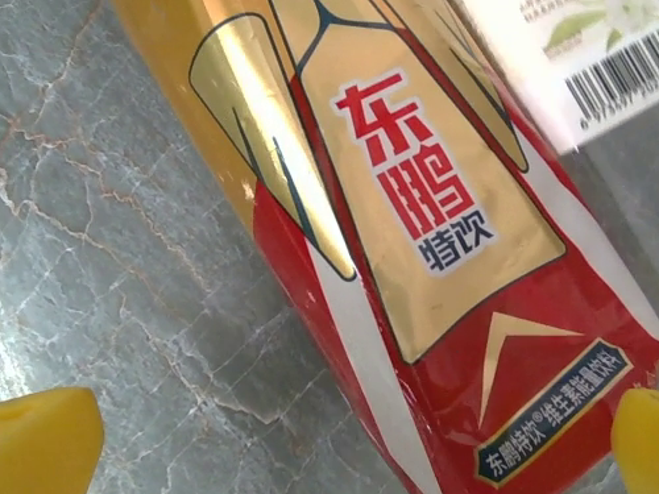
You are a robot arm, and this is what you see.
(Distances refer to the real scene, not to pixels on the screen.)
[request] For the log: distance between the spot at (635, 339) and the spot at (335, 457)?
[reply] 9.1 centimetres
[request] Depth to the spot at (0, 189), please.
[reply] 15.0 centimetres
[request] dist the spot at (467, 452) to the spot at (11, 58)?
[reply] 16.0 centimetres
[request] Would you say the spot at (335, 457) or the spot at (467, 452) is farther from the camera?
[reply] the spot at (335, 457)
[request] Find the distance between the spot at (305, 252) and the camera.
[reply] 9.3 centimetres
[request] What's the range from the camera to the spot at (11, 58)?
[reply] 15.1 centimetres
